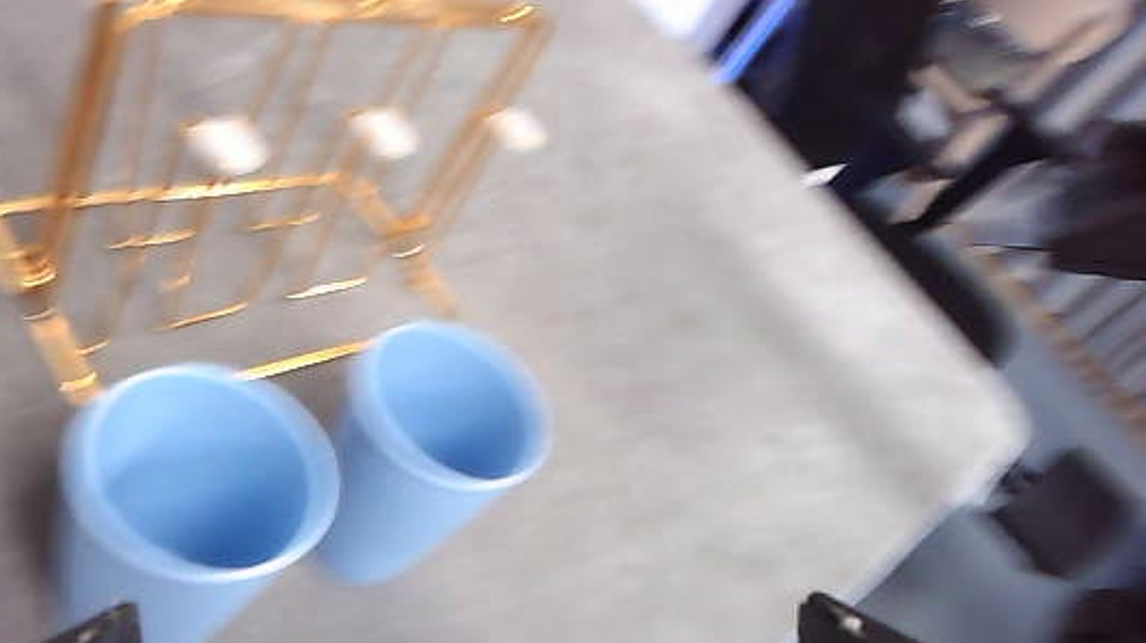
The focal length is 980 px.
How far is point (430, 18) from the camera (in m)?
0.43
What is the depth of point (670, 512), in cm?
58.4
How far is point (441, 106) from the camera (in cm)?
72.4
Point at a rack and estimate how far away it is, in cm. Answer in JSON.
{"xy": [318, 1], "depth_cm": 39.8}
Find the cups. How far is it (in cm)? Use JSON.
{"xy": [197, 484], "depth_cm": 37.9}
